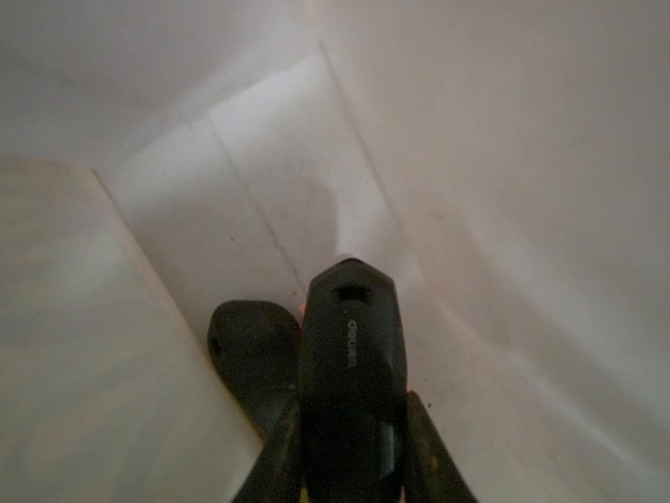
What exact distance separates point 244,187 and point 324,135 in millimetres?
44

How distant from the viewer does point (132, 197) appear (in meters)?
0.13

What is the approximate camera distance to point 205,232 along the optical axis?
0.430 feet

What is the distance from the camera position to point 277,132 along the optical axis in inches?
5.25

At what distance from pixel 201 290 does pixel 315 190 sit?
0.222 feet

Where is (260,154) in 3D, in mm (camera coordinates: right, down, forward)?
(-35, -43, 133)

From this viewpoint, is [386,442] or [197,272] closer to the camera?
[386,442]

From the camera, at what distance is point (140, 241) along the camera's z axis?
0.13 metres

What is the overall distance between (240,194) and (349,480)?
11.0 cm

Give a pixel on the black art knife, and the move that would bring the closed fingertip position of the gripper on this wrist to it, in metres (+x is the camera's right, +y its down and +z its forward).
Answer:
[353,330], offset (0.001, -0.028, -0.015)

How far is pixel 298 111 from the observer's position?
5.27 inches

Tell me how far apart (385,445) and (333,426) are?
0.56 inches

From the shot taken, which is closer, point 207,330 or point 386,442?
point 386,442

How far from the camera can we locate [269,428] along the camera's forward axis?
0.423 ft

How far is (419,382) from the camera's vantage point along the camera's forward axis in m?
0.14

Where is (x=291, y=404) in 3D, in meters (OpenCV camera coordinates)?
(-0.013, 0.044, 0.088)

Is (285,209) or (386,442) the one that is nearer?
(386,442)

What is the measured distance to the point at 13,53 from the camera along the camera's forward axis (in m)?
0.12
